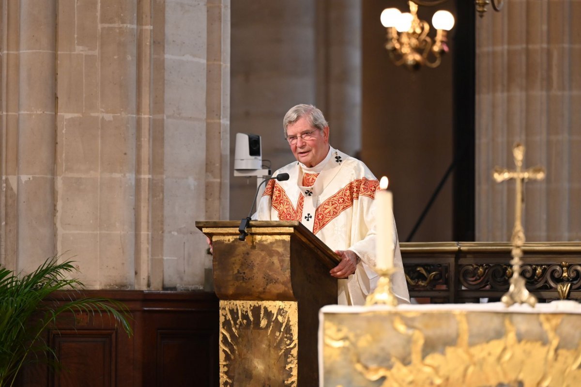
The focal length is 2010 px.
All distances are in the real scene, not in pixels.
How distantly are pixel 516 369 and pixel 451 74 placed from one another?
19883 mm

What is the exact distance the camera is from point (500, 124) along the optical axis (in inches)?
810

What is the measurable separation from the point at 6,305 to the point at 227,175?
9.76 ft

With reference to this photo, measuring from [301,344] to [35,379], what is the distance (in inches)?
138

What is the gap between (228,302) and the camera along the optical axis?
941 cm

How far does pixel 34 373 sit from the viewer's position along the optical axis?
40.3ft

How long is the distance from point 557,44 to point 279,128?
4600mm

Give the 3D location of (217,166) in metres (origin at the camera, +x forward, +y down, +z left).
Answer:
(13.55, -0.18, 0.49)

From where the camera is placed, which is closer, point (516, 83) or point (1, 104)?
point (1, 104)

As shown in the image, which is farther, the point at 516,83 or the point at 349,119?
the point at 349,119

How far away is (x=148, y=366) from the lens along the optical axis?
495 inches

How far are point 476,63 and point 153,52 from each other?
9038 mm

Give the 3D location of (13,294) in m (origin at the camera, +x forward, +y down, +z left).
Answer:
(11.35, 0.57, 1.56)

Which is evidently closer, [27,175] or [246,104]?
[27,175]

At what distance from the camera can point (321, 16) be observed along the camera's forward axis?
2591cm

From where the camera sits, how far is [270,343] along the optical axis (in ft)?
30.1

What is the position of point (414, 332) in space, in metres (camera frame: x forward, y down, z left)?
(5.70, 0.39, -0.35)

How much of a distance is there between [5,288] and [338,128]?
14.7 meters

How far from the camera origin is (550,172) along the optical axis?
20172 millimetres

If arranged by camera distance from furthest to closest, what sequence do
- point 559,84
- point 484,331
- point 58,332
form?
point 559,84 → point 58,332 → point 484,331

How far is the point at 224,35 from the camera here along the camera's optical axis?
13.8 m

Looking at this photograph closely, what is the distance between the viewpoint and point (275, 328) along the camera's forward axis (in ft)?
30.2

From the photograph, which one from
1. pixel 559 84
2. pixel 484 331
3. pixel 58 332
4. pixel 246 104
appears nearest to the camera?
pixel 484 331
